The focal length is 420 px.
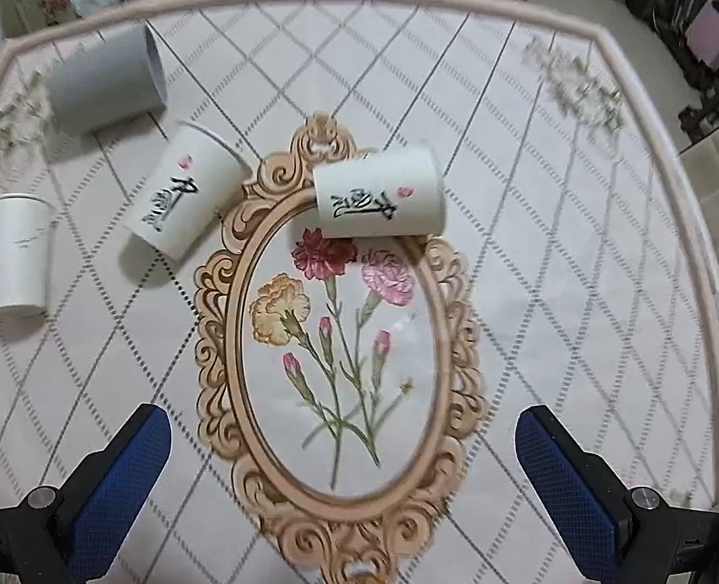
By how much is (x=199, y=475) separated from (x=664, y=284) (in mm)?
482

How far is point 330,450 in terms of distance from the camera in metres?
0.285

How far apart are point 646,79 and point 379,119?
7.203 ft

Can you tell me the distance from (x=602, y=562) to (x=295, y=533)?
0.831 feet

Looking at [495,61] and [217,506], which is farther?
[495,61]

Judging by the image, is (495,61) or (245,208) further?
(495,61)

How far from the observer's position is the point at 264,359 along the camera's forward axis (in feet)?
0.977

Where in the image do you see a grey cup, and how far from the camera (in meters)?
(106,81), 0.273 meters

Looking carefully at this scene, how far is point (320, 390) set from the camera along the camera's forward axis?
296mm

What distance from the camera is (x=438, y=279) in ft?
1.083

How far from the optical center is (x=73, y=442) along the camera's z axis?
0.257 metres

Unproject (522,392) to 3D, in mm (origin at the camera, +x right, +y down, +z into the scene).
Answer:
(133, 81, 314)

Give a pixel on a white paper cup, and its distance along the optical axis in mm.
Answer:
(15, 253), 239 mm

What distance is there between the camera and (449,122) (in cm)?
37.8

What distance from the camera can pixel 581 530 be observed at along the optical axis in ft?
0.243

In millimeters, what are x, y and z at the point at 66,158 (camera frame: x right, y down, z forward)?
(-287, -133, 320)

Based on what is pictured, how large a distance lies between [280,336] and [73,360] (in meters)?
0.175

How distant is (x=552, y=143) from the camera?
392 mm

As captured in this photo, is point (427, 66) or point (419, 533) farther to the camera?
point (427, 66)
